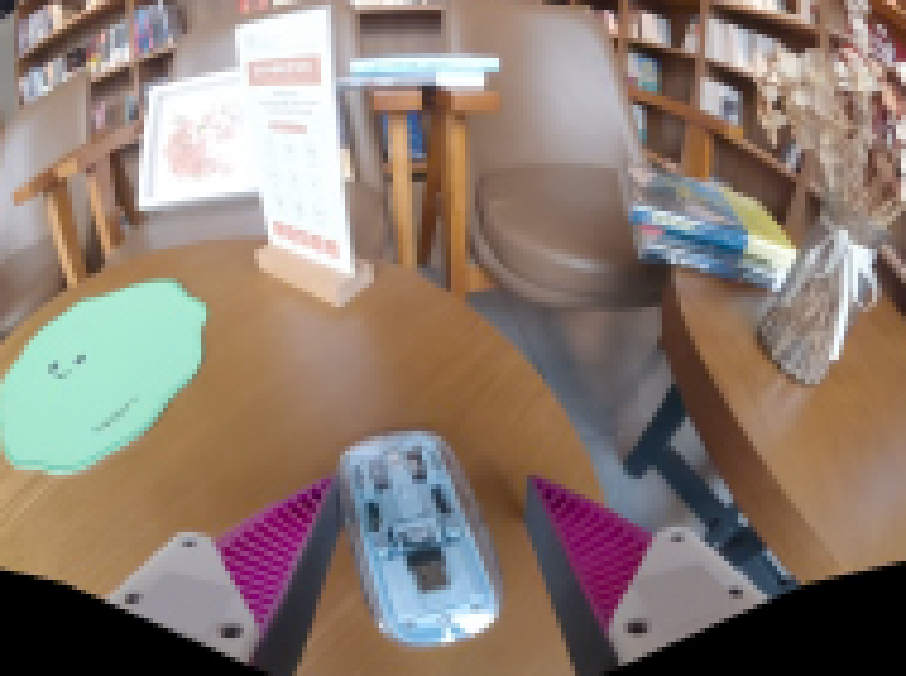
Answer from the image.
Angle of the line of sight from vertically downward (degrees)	47 degrees
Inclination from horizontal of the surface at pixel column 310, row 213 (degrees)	90 degrees
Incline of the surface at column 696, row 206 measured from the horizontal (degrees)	2 degrees
